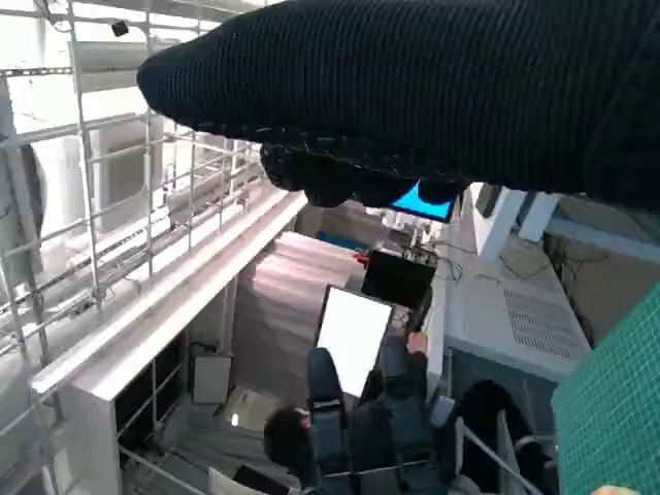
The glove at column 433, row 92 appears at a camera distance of 2 in.
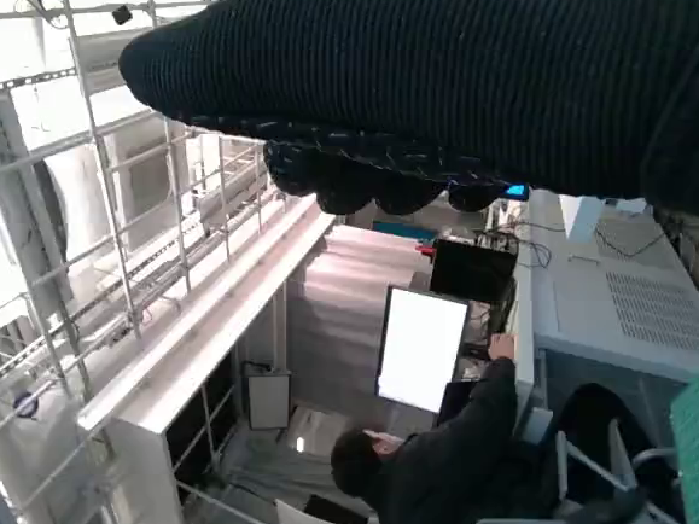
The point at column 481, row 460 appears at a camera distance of 46 in.
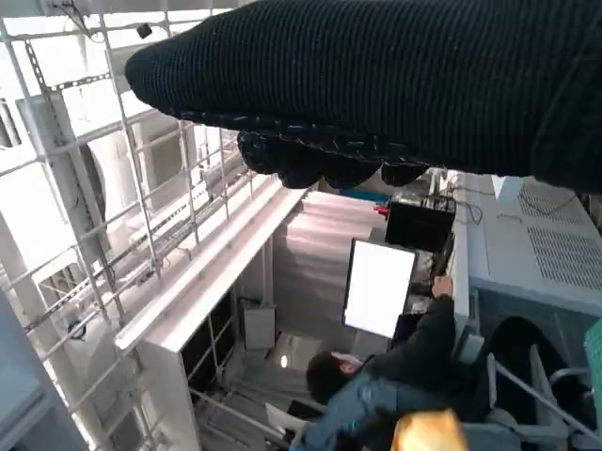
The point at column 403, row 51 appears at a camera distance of 2 in.
